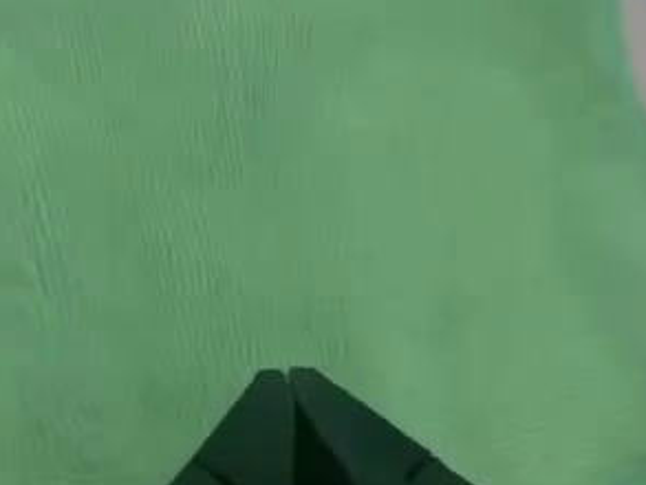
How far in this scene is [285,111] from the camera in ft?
0.521

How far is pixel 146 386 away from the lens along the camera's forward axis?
13.3 cm

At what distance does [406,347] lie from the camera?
0.151 metres

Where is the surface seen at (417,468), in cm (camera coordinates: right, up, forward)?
(0.9, -2.3, 7.3)

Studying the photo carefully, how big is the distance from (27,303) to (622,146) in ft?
0.460

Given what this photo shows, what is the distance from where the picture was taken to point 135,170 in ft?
0.475

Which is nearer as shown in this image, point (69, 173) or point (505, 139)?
point (69, 173)

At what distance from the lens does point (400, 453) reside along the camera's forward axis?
77 millimetres

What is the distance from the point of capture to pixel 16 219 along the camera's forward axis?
0.134 meters

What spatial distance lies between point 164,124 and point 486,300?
0.257 ft

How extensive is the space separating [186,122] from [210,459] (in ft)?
0.309

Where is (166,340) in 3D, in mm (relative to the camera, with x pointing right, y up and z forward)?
(-31, -19, 136)

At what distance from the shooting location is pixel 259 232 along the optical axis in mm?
149

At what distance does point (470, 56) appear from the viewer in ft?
0.581

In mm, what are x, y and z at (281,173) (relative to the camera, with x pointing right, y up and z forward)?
(-10, 15, 154)

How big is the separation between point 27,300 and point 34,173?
0.087 feet

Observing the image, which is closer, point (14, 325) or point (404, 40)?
point (14, 325)

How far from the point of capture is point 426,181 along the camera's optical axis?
6.45 inches

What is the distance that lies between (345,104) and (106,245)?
0.062 m

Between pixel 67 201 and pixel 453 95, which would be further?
pixel 453 95

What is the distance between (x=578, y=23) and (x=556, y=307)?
73mm
